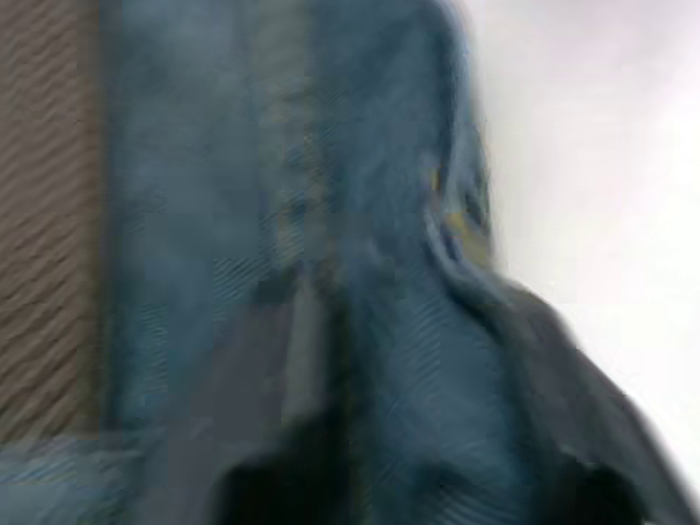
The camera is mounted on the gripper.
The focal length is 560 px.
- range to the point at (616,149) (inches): 5.1
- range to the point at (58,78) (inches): 4.7
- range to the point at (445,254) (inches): 3.2
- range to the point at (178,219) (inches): 4.4
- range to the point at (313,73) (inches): 5.0
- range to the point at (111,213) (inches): 4.2
